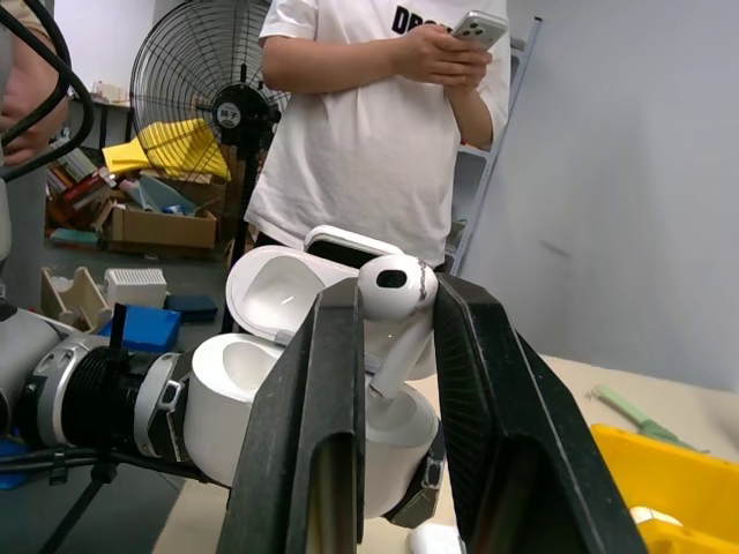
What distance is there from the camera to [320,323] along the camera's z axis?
0.246 ft

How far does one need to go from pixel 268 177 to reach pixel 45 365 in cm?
73.9

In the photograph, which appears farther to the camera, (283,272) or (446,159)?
(446,159)

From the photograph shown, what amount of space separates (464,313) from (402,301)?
2.1cm

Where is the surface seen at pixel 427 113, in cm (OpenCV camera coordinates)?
(12.6, -31.2, 88.8)

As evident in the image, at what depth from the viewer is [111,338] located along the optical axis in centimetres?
26.2

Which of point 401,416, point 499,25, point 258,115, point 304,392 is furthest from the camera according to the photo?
point 258,115

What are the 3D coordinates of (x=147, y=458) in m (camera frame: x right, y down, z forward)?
(-0.123, 0.105, 0.256)

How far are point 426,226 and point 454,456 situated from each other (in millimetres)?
905

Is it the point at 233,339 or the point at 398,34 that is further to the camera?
the point at 398,34

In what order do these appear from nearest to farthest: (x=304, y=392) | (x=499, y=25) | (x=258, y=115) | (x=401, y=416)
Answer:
1. (x=304, y=392)
2. (x=401, y=416)
3. (x=499, y=25)
4. (x=258, y=115)

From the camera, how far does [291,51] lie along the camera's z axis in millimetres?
851

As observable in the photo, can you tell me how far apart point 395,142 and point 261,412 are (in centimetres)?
86.9

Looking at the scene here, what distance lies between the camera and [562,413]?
62 mm

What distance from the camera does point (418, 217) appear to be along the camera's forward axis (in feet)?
3.102

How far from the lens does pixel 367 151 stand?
885 mm

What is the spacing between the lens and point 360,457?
61mm

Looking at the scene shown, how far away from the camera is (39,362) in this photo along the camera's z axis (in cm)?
25.7

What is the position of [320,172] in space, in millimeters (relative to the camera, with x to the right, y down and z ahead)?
(-85, -201, 908)

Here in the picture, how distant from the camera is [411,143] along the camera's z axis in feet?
2.931

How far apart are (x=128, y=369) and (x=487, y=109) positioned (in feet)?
2.863

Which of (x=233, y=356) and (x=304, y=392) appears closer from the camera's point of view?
(x=304, y=392)

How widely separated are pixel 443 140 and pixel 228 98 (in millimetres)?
545
